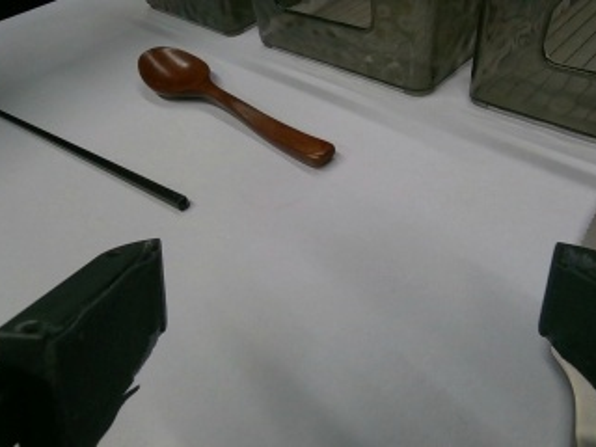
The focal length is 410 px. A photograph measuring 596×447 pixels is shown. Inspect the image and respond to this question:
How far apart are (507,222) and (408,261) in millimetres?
44

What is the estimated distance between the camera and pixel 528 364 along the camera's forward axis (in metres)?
0.124

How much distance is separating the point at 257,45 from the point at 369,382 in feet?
0.867

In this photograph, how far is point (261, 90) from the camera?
26.3cm

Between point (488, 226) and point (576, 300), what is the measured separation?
9.3cm

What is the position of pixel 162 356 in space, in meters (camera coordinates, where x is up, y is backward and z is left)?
(-0.049, -0.150, 0.049)

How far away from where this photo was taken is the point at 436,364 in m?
0.129

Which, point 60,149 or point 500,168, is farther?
point 60,149

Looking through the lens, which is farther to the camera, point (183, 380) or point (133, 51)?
point (133, 51)

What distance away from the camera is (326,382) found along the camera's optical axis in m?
0.132

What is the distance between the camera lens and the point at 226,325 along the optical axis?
0.504 feet

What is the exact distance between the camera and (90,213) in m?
0.213

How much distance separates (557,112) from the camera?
18.7 cm

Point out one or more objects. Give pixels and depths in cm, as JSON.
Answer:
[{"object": "brown wooden spoon", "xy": [222, 99], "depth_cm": 25.1}, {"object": "black chopstick", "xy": [108, 166], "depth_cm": 23.2}]

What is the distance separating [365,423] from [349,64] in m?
0.207

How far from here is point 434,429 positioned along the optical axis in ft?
0.383

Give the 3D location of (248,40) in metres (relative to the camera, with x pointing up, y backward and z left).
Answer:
(0.144, -0.318, 0.038)

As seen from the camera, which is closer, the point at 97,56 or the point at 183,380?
the point at 183,380
